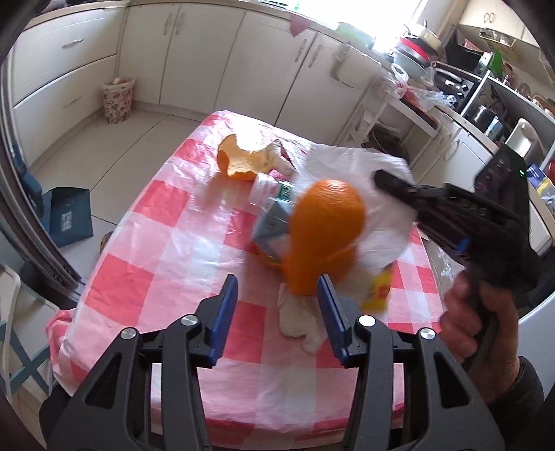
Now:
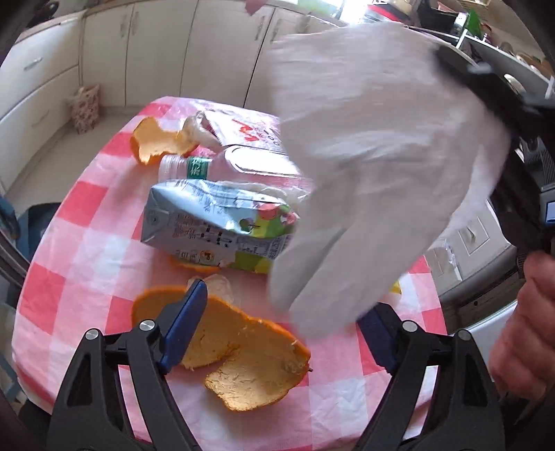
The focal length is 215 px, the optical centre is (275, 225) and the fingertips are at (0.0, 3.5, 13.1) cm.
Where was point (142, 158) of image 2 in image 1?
[229, 172]
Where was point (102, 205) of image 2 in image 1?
[186, 208]
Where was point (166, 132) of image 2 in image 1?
[241, 150]
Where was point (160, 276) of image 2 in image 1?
[253, 279]
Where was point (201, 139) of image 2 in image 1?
[279, 166]
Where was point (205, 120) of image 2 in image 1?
[283, 149]
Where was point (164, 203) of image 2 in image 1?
[281, 213]
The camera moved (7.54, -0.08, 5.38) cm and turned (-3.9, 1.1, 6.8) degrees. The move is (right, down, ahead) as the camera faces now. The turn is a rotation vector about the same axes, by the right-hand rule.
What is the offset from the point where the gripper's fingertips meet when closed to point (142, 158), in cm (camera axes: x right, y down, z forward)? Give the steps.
Same point in image 1: (229, 172)
Lens distortion: too large to triangulate
Estimated depth ≈ 19.4 cm
Right of the camera ≈ -14.5 cm
Down from the camera ≈ -7.3 cm
Offset = (right, down, depth) - fingertips = (-14.5, -7.3, 19.4) - (0.0, 3.5, 13.1) = (-14.5, -10.8, 6.3) cm
Is that point where the fingertips would close? no
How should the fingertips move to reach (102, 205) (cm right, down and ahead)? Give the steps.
Same point in image 1: (186, 208)
Lens distortion: too large to triangulate
Estimated depth ≈ 17.0 cm
Right of the camera ≈ -18.1 cm
Down from the camera ≈ -2.1 cm
Offset = (right, down, depth) - fingertips = (-18.1, -2.1, 17.0) - (0.0, 3.5, 13.1) = (-18.1, -5.6, 3.9) cm
Is that point where the fingertips would close? no
